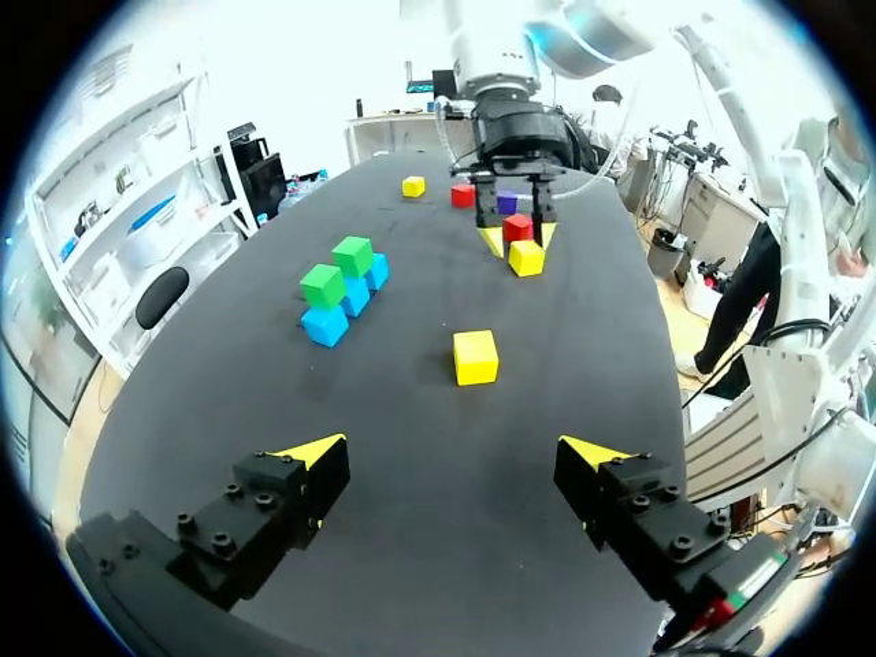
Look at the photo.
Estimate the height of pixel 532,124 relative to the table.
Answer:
Its height is 169 millimetres.
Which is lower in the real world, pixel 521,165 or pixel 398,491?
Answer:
Pixel 398,491 is lower.
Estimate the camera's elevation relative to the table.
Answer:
It's 200 millimetres up.
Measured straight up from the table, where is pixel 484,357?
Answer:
It's 29 millimetres up.
